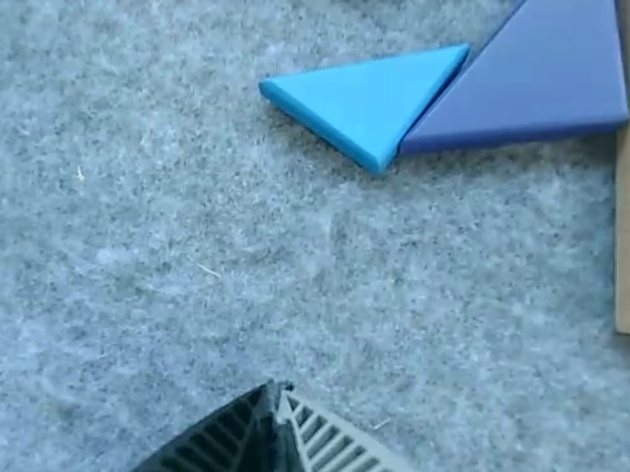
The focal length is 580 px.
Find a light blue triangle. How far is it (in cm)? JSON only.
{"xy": [375, 98], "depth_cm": 12.6}
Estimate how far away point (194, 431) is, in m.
0.110
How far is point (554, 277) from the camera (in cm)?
12.7
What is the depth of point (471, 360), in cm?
12.8
